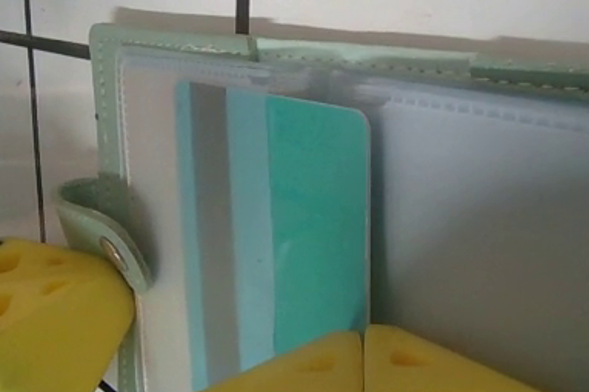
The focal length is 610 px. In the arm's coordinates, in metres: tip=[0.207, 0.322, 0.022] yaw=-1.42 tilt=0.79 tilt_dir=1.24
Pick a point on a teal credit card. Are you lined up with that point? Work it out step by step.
Teal credit card: at (274, 166)
Going straight down, the gripper lands at: (406, 338)
Error right in the picture ≈ -0.022 m
Error up in the picture ≈ 0.028 m
Picture right, in the arm's axes = (cos(yaw), sin(yaw)) = (cos(-1.42), sin(-1.42)) = (0.150, -0.989)
Picture up, in the arm's axes = (-sin(yaw), cos(yaw)) = (0.989, 0.150)
Move = error right × picture right + error up × picture up = -0.022 × (0.150, -0.989) + 0.028 × (0.989, 0.150) = (0.024, 0.026) m
New position = tip + move = (0.207, 0.322) + (0.024, 0.026) = (0.231, 0.348) m
Distance to move = √(0.024² + 0.026²) = 0.035 m
Lined up (within 0.02 m)? 0.035 ≥ 0.02, so no
